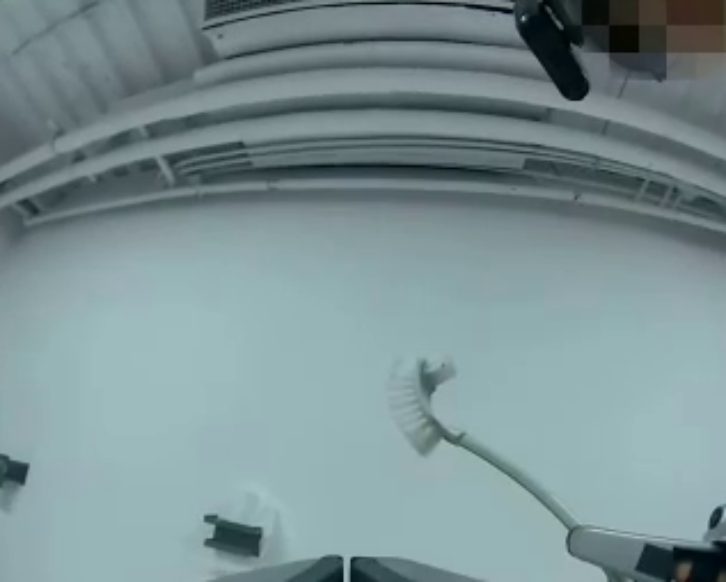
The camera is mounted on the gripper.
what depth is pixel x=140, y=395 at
43.8 inches
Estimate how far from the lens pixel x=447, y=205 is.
62.7 inches
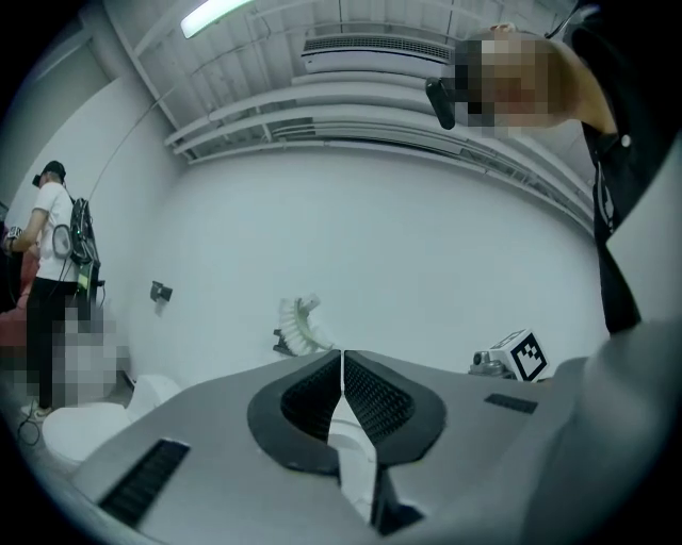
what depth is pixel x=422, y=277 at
31.3 inches
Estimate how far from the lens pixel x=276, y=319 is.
30.2 inches
